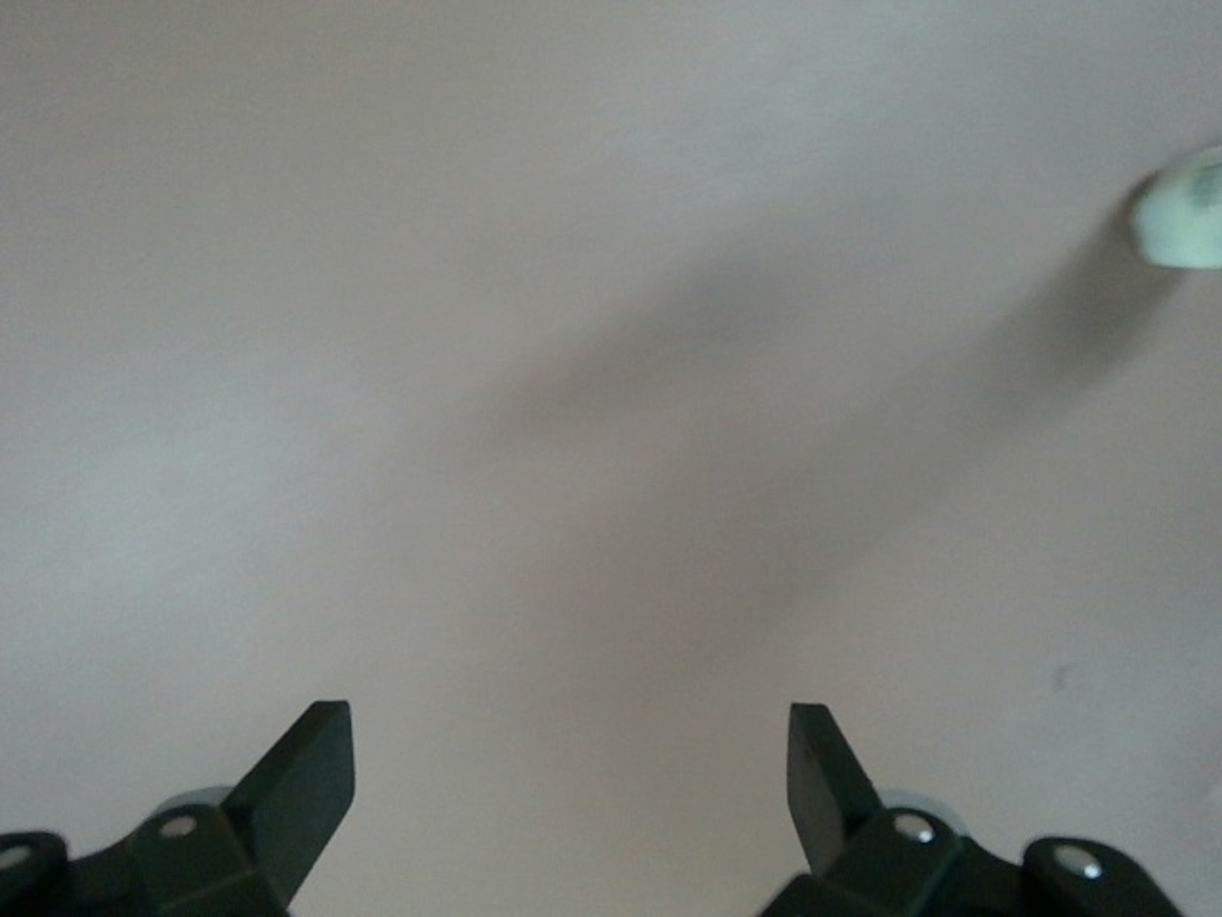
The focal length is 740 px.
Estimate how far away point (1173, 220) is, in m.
0.463
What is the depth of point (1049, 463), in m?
0.503
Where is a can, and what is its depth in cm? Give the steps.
Location: (1186, 207)
Opposite edges: (1174, 161), (1174, 268)
Apparent size = 268 − 161 = 107 px
Physical size ≈ 6.9 cm
Depth = focal length × physical size ÷ apparent size = 740 × 6.9 ÷ 107 = 47.7 cm
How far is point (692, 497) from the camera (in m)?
0.446
